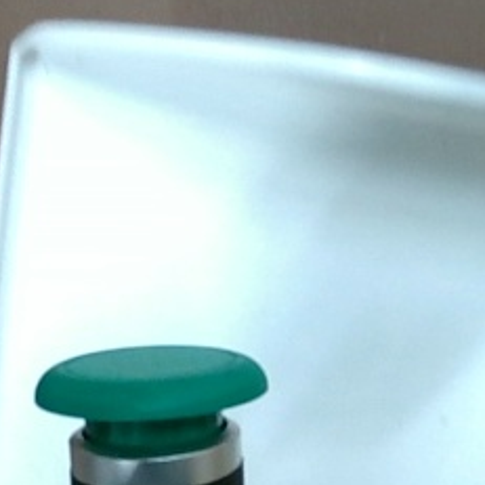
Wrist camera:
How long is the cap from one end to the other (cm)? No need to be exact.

3

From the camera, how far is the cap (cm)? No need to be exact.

13

